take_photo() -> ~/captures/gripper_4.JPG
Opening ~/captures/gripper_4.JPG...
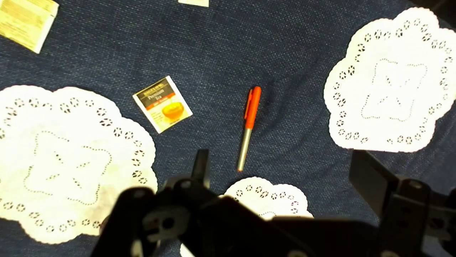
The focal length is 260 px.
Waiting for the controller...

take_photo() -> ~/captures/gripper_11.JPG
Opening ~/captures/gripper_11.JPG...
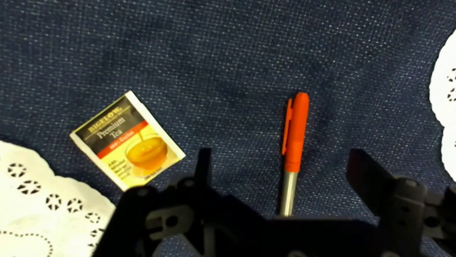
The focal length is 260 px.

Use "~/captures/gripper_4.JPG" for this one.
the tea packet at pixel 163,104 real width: 6 centimetres
